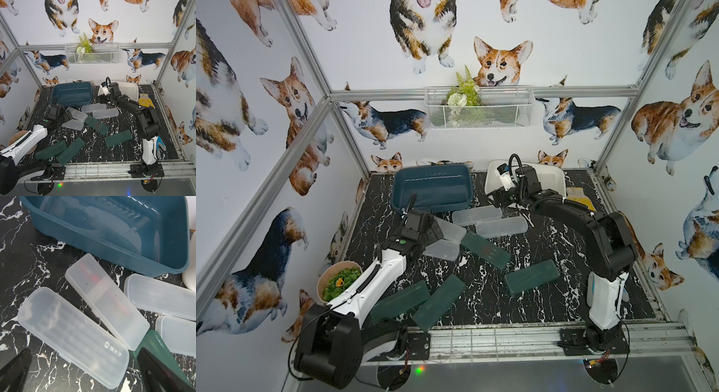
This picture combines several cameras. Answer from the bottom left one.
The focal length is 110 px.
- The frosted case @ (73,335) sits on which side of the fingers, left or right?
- left
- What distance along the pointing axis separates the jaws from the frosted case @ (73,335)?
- about 8.3 centimeters
